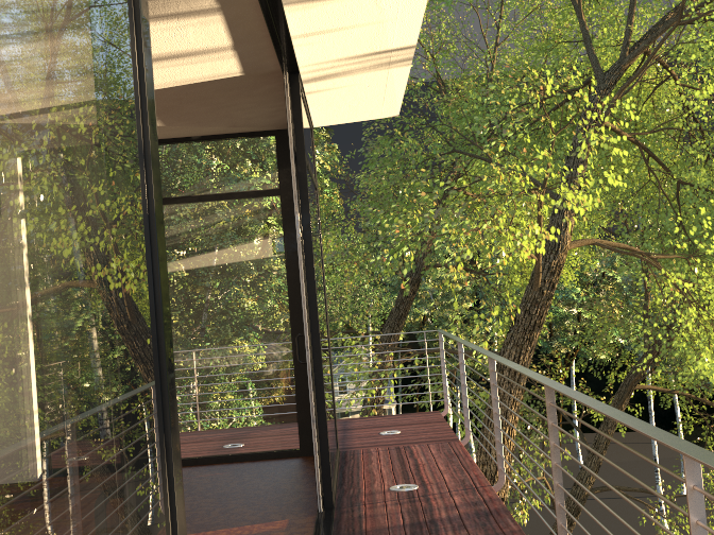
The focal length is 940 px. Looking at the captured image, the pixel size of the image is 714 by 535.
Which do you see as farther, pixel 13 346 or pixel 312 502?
pixel 312 502

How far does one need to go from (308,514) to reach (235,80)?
246 centimetres

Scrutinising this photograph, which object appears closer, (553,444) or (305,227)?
(553,444)

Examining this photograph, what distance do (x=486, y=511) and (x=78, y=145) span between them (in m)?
4.46

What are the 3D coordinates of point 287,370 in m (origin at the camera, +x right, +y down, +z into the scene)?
(-0.53, 0.78, 7.12)

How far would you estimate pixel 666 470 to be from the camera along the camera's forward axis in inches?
96.6

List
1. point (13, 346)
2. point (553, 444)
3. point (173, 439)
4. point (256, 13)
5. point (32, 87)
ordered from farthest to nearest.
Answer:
1. point (256, 13)
2. point (553, 444)
3. point (173, 439)
4. point (32, 87)
5. point (13, 346)

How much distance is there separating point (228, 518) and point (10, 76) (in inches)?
194

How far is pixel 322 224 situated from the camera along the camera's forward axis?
18.6 meters

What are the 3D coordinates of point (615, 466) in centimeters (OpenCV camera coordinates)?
(81, 62, 296)

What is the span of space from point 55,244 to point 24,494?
7.6 inches

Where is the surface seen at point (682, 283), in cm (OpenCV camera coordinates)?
(360, 18, 1037)

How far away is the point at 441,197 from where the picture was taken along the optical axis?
492 inches

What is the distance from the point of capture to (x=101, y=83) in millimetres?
889

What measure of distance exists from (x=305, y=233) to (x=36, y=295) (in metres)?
4.67

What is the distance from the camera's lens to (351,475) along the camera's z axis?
6200 millimetres

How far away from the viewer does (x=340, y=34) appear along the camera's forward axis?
16.0ft

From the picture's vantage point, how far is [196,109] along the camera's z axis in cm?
577

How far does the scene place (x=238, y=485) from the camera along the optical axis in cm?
620

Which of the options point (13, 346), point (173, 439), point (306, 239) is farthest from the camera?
point (306, 239)

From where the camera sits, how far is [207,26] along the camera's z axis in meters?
4.19

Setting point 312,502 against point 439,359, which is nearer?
point 312,502

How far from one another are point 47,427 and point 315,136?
26.4 m
